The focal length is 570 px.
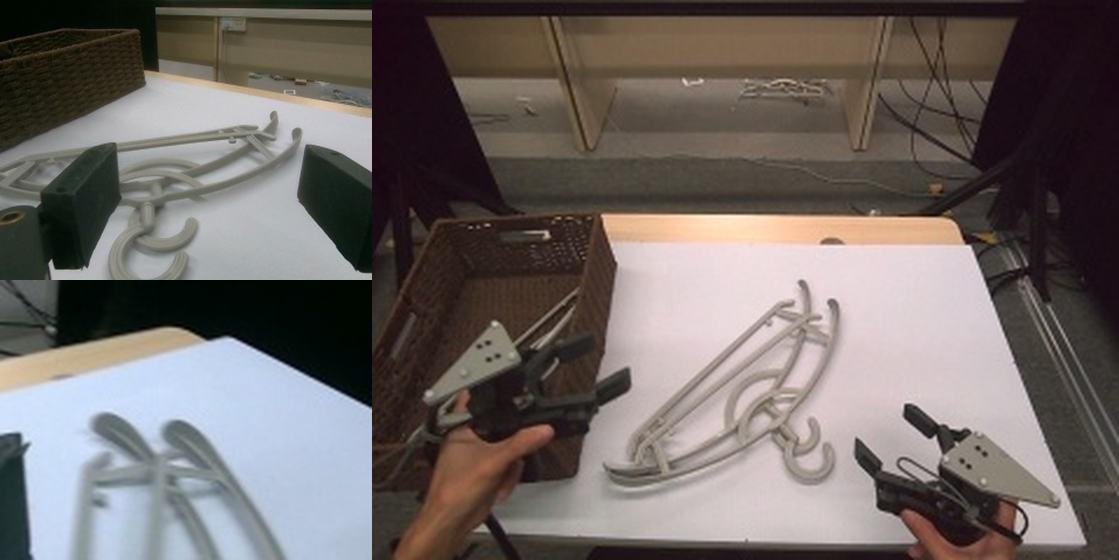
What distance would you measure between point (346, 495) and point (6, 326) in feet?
6.145

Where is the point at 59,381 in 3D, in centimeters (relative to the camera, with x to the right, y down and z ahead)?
(-12.7, -3.8, 57.1)

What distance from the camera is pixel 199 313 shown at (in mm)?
1444

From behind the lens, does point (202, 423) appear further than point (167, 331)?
No

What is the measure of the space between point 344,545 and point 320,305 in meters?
0.850

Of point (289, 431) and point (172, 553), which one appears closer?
point (172, 553)

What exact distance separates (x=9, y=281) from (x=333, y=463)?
1.518 m

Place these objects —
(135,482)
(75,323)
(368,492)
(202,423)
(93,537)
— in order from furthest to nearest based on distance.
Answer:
(75,323) > (202,423) > (368,492) > (135,482) > (93,537)

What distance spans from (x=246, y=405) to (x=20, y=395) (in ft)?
0.760

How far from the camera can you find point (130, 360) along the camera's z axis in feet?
2.251

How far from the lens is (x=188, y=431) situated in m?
0.485

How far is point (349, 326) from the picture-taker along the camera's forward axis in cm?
116.0

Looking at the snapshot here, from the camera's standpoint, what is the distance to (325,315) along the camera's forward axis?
119.2 cm

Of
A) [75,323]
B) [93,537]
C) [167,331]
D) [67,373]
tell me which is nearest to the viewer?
[93,537]

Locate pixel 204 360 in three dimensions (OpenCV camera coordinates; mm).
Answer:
(22, -71, 688)

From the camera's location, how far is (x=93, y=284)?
1.556m

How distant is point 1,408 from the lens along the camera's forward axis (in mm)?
506

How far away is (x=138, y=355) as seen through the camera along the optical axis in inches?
27.78

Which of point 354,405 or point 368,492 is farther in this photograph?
point 354,405

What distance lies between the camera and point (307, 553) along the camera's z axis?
0.416 m

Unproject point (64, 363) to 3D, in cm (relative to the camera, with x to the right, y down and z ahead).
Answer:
(-13.9, -6.5, 65.2)

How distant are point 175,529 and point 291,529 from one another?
0.092 m

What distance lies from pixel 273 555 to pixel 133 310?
1233mm
